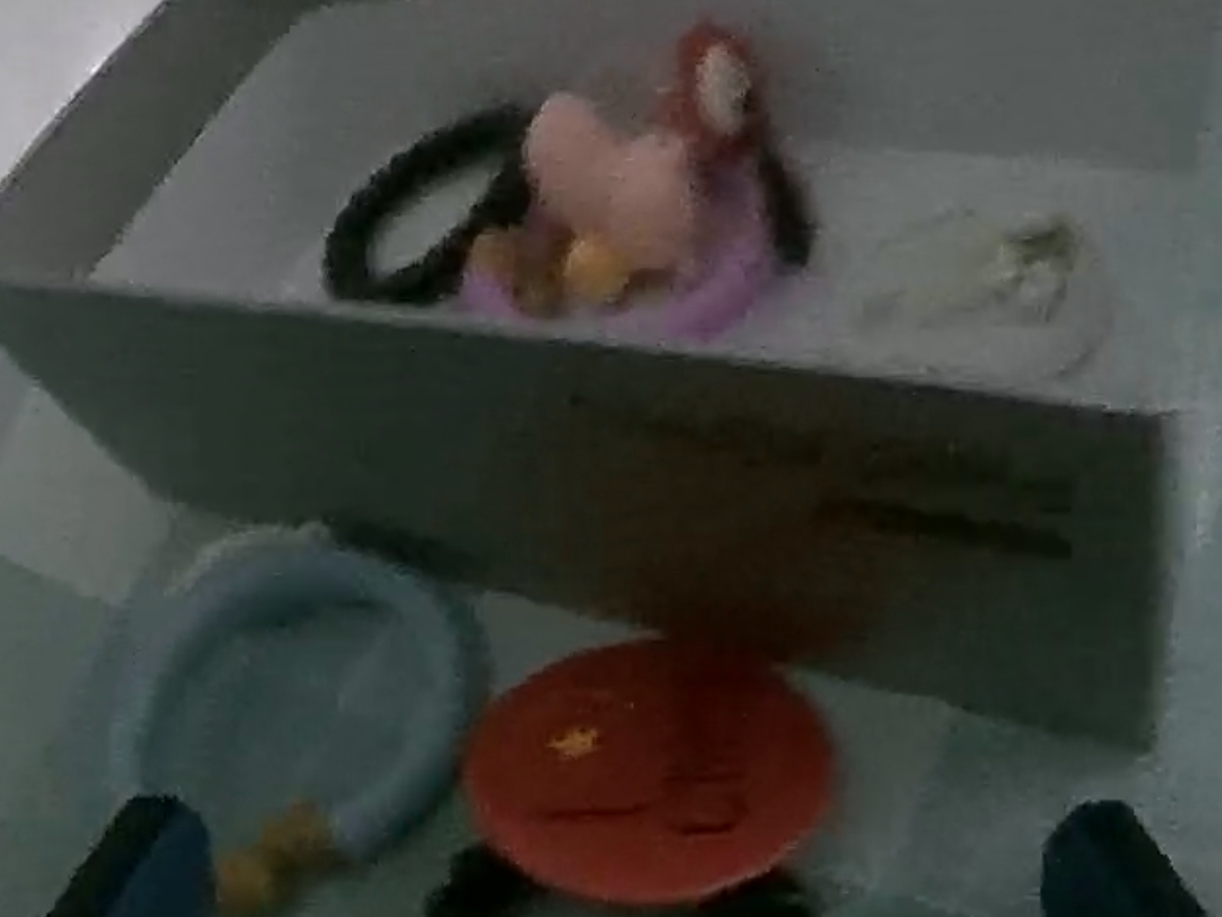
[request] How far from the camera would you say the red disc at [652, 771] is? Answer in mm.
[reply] 138mm
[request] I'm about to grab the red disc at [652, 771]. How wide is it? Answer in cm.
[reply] 4.3cm
